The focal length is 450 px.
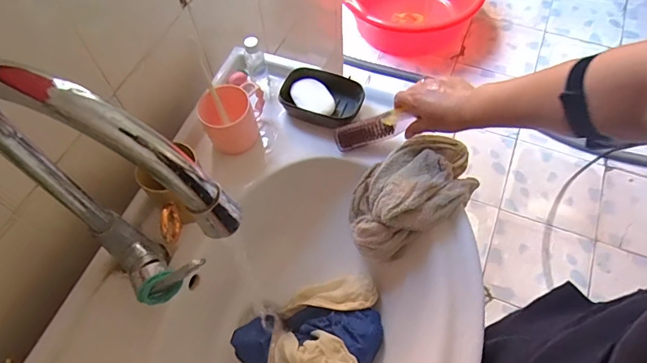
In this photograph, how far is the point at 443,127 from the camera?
0.598 meters

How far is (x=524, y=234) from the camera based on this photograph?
1452mm

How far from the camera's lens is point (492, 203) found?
1.505 m

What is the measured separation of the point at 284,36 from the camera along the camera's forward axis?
173.9cm

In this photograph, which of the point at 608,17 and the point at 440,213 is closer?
the point at 440,213

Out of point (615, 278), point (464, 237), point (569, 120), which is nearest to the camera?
point (569, 120)

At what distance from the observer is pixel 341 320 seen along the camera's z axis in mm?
620

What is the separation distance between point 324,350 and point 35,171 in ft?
1.287

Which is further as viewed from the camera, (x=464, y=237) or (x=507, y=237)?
(x=507, y=237)

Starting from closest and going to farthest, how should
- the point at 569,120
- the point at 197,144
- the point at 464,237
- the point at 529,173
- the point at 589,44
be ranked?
the point at 569,120 < the point at 464,237 < the point at 197,144 < the point at 529,173 < the point at 589,44

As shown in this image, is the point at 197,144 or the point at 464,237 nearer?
the point at 464,237

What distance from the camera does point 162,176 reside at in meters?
0.272

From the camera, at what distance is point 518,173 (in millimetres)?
1550

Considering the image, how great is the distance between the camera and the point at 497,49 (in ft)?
6.253

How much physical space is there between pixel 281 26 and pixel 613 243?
1376mm

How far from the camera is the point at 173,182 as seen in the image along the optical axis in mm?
277

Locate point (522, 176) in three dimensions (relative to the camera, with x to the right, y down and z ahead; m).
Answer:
(0.693, -0.017, 1.553)

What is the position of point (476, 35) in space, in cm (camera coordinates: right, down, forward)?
(64.6, -61.8, 188.8)

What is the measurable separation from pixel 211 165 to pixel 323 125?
0.189 metres

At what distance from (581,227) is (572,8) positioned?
3.746 feet

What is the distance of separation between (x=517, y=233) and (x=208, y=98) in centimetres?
116.3

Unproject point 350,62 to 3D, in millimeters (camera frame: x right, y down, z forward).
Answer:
(109, -486, 1816)

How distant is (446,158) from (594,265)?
1065 mm
